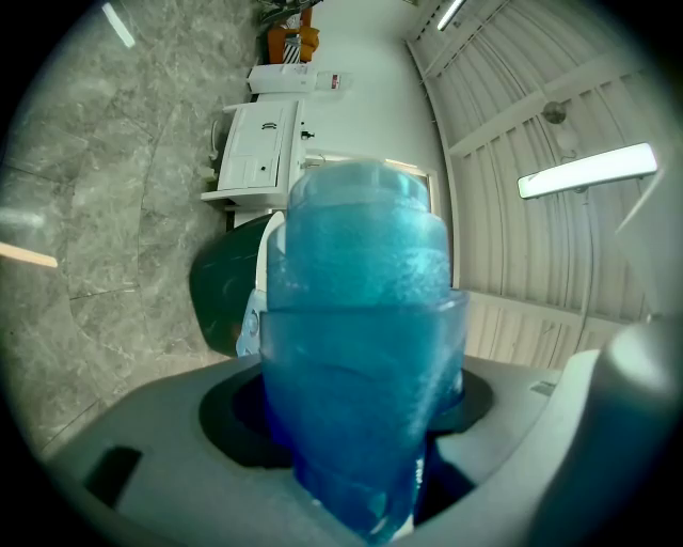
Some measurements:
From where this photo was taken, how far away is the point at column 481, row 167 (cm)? 143 cm
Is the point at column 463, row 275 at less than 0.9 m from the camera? no
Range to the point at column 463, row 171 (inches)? 67 in
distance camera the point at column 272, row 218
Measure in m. 0.97 m
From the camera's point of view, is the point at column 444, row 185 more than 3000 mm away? no
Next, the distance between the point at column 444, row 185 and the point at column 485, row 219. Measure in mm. 748 mm
